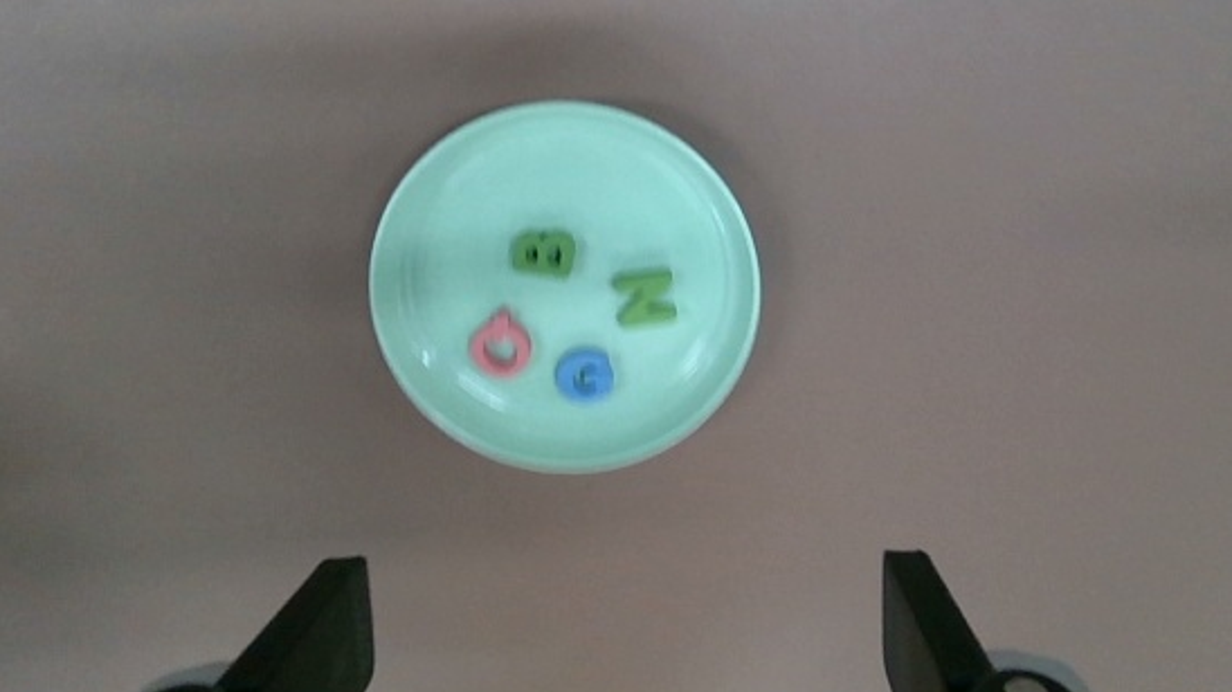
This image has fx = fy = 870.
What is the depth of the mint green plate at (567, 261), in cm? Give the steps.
Real size ≈ 19.6 cm
Edge pixels: (372, 286), (758, 286)
Size in pixels = 758 - 372 = 386 px
Distance from the camera = focal length * real size / size in pixels = 870 * 19.6 / 386 = 44.2 cm
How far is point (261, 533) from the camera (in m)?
0.508
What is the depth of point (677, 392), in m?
0.479
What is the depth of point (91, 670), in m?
0.532
